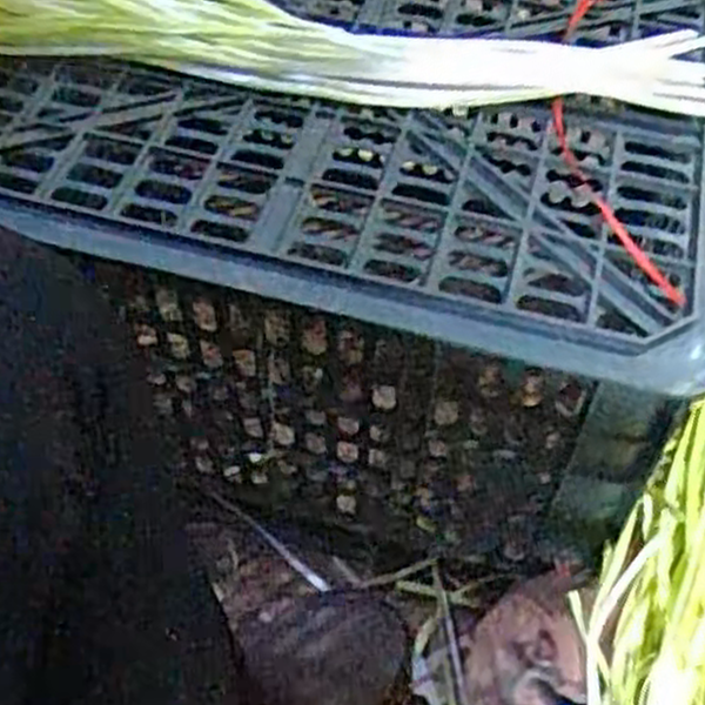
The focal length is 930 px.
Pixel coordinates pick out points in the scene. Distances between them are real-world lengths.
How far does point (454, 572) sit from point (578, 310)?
29.0 cm

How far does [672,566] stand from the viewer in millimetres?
674

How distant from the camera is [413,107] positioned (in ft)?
1.869

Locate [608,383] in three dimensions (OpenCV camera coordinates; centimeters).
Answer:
(13.0, 1.5, 47.2)

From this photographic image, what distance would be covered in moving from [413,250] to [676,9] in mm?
315

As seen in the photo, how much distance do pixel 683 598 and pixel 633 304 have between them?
0.875 ft

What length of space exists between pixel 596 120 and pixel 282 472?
32.1cm

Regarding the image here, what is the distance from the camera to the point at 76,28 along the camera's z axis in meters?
0.586

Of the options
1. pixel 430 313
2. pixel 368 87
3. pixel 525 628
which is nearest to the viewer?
pixel 430 313

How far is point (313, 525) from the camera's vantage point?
706 millimetres

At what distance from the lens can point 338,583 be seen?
72.5cm

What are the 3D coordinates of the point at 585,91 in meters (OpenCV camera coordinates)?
(0.148, -0.166, 0.570)

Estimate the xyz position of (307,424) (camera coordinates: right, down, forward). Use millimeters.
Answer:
(-29, 45, 609)

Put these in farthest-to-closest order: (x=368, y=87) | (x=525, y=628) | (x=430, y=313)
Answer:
(x=525, y=628) → (x=368, y=87) → (x=430, y=313)

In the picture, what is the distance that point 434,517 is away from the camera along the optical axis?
66.4 cm

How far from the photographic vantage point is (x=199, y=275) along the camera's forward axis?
1.644 ft

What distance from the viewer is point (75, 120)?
563 millimetres

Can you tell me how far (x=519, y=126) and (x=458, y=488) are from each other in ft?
0.789

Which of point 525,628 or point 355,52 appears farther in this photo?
point 525,628

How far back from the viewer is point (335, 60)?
0.568m

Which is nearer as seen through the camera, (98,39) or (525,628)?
(98,39)

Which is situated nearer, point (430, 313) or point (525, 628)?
point (430, 313)

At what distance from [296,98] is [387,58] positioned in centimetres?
6.3
